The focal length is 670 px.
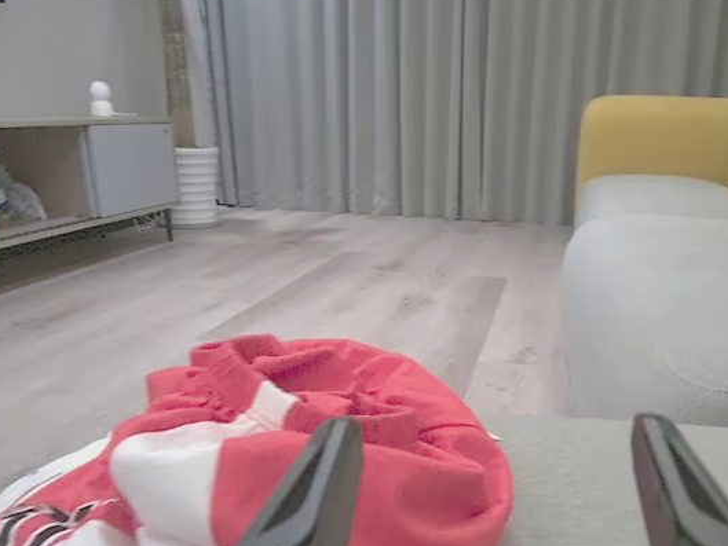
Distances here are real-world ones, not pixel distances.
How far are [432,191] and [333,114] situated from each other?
669 mm

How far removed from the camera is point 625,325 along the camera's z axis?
2.716 feet

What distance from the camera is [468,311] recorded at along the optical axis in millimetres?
2054

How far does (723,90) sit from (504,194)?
4.083 feet

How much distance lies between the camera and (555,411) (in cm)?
132.8

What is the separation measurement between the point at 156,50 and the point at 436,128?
4.586 ft

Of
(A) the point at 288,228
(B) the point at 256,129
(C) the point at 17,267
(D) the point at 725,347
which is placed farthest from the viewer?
(B) the point at 256,129

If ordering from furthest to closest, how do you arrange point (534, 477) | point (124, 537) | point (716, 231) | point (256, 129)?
point (256, 129) > point (716, 231) > point (534, 477) > point (124, 537)

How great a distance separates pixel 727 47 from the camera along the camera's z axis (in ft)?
10.883

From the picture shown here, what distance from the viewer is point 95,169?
8.620 ft

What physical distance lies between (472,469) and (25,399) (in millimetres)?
1418

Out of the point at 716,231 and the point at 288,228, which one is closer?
the point at 716,231

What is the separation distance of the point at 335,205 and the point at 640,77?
70.24 inches

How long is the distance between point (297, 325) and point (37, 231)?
101.9 cm

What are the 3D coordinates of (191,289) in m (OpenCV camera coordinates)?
(-0.545, 0.063, 2.333)

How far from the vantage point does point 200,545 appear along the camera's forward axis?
22.6cm

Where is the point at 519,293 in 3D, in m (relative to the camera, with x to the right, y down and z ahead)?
(0.522, 0.065, 2.253)

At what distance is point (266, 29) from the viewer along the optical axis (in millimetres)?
3939

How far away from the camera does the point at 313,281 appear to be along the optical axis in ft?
7.904

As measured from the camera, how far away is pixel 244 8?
3954mm

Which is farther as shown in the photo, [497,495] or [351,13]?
[351,13]

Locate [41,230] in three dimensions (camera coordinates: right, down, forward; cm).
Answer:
(-102.0, -12.2, 242.2)

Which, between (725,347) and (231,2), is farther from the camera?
(231,2)
